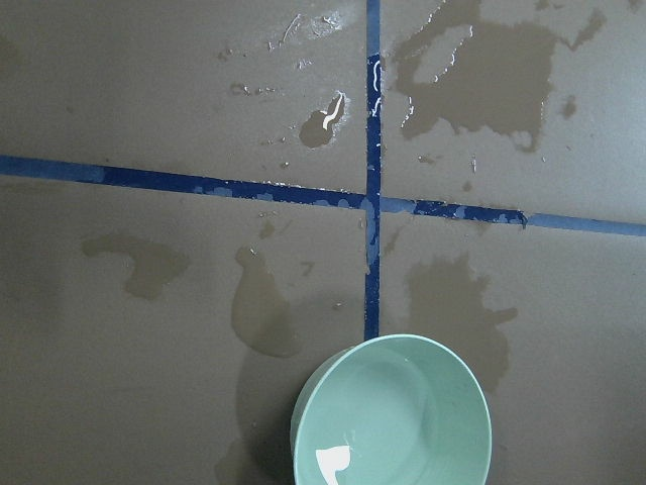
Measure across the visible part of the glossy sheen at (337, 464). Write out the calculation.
Real span ≈ 1.9 cm
Edge pixels: (319, 468), (350, 462)
Span in the image = √((350 - 319)² + (468 - 462)²) = 32 px
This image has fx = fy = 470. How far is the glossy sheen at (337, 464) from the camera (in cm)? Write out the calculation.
Distance from the camera = focal length × real span / span in the image = 470 × 1.9 / 32 = 27.9 cm
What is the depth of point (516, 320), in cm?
33.9
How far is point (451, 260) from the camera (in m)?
0.324
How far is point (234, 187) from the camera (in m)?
0.275
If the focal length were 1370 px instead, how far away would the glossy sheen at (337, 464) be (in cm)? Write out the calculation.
Distance from the camera = focal length × real span / span in the image = 1370 × 1.9 / 32 = 81.3 cm
